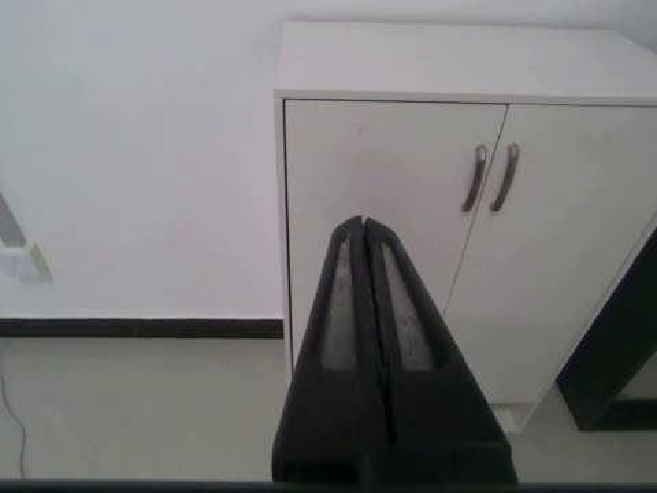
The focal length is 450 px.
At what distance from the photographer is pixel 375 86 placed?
493 millimetres

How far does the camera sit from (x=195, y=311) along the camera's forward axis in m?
1.130

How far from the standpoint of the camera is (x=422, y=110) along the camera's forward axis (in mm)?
504

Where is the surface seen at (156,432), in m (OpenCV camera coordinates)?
(-0.390, 0.420, 1.009)

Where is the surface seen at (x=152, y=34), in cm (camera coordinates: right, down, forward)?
(-28.0, -33.6, 71.3)

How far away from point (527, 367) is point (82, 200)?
0.938 m

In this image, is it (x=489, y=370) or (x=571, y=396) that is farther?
(x=571, y=396)

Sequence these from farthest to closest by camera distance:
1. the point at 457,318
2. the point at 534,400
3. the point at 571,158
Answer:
the point at 534,400
the point at 457,318
the point at 571,158

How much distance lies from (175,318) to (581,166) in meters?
0.953

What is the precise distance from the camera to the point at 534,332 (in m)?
0.786

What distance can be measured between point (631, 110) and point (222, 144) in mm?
632

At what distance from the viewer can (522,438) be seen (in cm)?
104.3

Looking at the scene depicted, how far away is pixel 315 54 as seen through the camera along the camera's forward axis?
57.5cm

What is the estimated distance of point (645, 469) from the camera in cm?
101.7

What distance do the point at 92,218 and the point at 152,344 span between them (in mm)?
390

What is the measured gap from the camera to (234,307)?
3.705 feet

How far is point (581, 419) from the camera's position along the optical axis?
1.019 m

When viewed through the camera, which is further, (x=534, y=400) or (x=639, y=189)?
(x=534, y=400)

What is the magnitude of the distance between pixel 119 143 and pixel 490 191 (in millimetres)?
653

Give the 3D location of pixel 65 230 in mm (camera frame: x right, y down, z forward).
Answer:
(-562, -33, 952)

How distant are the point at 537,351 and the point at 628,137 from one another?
0.429 m

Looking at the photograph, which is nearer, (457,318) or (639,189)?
(639,189)

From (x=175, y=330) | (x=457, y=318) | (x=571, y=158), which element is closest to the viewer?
(x=571, y=158)
